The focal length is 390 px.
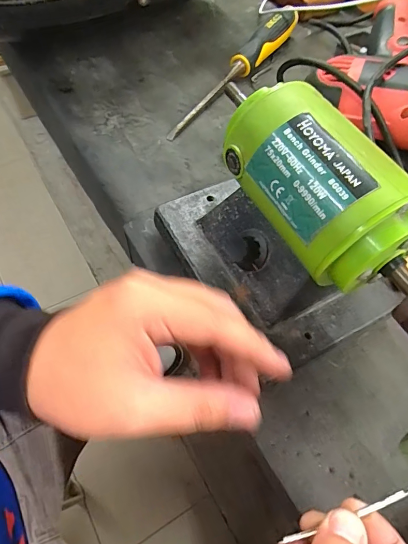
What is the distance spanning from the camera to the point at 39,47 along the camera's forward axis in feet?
1.292

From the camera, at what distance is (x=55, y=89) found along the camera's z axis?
0.392 m

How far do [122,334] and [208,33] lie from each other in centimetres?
43.8

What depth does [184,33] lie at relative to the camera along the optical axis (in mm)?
464

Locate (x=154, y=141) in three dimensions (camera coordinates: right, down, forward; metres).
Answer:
(-0.049, -0.127, 0.368)

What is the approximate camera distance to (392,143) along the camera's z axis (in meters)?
0.349

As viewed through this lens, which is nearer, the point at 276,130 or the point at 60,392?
the point at 60,392

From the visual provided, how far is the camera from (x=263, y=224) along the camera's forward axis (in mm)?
254

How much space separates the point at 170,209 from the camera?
0.295m

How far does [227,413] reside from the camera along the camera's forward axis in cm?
19.2

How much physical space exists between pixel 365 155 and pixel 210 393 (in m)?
0.143

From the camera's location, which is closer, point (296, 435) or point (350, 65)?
point (296, 435)

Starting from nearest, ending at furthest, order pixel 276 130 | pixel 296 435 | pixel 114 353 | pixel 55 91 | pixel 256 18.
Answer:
pixel 114 353
pixel 276 130
pixel 296 435
pixel 55 91
pixel 256 18

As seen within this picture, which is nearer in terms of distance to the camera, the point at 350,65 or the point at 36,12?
the point at 36,12

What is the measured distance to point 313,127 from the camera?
0.203 metres

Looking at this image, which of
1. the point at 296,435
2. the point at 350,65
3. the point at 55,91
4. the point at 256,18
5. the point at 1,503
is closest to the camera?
the point at 296,435

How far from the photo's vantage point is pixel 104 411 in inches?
7.25

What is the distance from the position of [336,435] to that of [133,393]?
142mm

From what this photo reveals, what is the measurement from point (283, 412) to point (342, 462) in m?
0.043

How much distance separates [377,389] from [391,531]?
100 mm

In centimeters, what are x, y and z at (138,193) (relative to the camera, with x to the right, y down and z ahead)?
(-5.7, -6.9, 33.1)

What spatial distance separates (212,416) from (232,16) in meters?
0.503

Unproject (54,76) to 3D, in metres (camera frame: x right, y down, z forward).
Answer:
(-0.162, -0.212, 0.404)
